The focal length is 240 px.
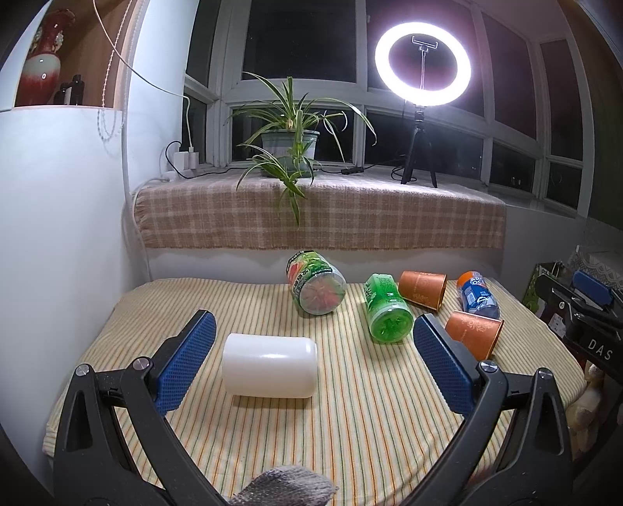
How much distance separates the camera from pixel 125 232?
418mm

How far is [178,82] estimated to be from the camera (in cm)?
54.0

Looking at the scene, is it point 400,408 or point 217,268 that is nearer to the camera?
point 400,408

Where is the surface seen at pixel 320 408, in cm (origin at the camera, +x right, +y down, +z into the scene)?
(0.9, 18.0, 22.3)

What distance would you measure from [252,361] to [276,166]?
303 millimetres

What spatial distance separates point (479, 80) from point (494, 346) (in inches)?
64.60

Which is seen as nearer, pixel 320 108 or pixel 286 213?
pixel 286 213

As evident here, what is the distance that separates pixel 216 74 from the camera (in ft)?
2.896

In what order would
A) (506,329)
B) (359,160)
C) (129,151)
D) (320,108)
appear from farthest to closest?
(359,160), (320,108), (129,151), (506,329)

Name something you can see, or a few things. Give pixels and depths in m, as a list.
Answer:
- white cup [270, 367]: 0.211 m

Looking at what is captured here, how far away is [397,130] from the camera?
1132mm

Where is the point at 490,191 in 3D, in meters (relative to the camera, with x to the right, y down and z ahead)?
(1.162, -0.359, 1.219)

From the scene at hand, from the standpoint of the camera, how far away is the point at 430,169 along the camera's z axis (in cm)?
54.6

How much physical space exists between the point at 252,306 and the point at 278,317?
0.056 m

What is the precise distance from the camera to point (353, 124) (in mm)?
1103

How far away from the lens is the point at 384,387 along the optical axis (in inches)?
9.80

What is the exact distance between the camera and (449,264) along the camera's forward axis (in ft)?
1.750

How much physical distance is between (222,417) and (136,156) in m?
0.556
